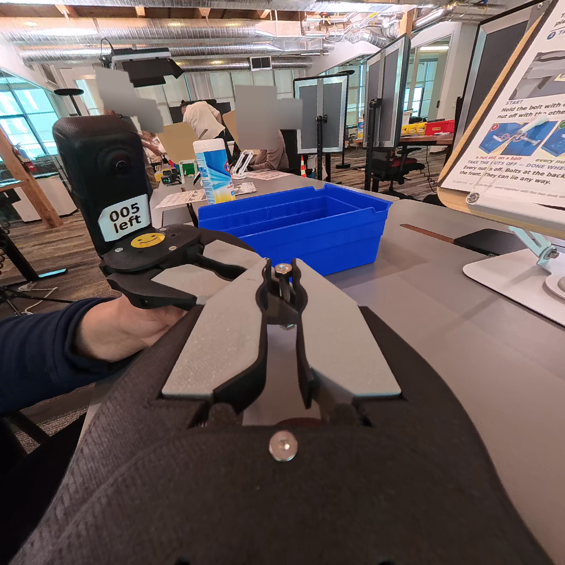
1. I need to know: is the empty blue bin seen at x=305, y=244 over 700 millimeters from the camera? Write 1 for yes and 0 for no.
0
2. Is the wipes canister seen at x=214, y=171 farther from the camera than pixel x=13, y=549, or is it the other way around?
wipes canister seen at x=214, y=171
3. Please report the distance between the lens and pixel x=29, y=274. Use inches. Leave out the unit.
90.2
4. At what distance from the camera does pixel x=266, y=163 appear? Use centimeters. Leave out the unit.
185.5
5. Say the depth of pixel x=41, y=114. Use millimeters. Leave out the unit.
4945
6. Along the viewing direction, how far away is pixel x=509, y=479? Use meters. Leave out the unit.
0.156
